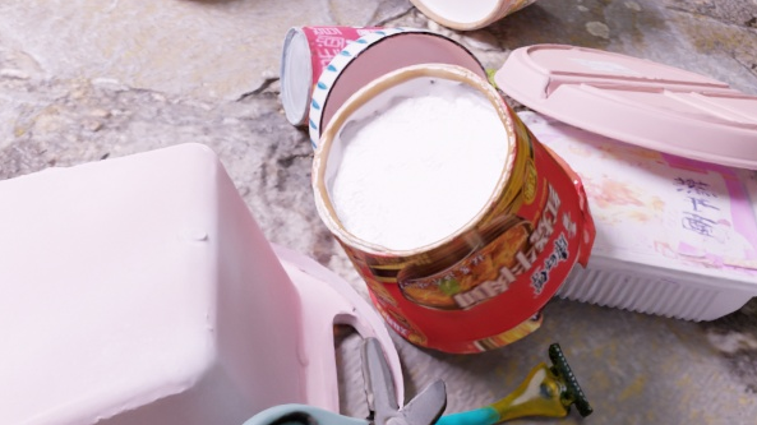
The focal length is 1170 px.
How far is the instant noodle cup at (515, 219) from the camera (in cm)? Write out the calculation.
Endpoints: (344, 102), (541, 320)
Physical span ~ 15.6 cm
Apparent span = sqrt((541 - 344)**2 + (320 - 102)**2) = 294 px
Distance = focal length * physical span / apparent span = 1170 * 15.6 / 294 = 62.1 cm
